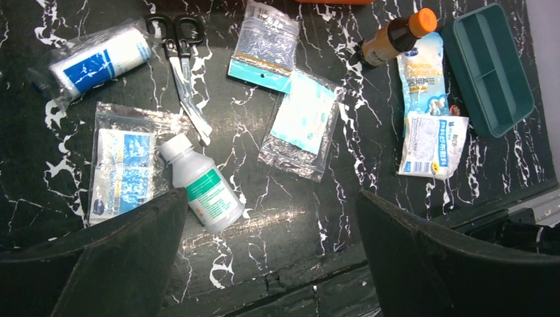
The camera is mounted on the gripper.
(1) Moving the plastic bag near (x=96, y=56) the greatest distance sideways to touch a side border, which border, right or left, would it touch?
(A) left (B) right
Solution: B
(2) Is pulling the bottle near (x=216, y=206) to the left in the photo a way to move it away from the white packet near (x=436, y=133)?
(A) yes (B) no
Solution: A
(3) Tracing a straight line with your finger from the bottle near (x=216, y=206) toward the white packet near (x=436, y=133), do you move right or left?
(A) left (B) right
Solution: B
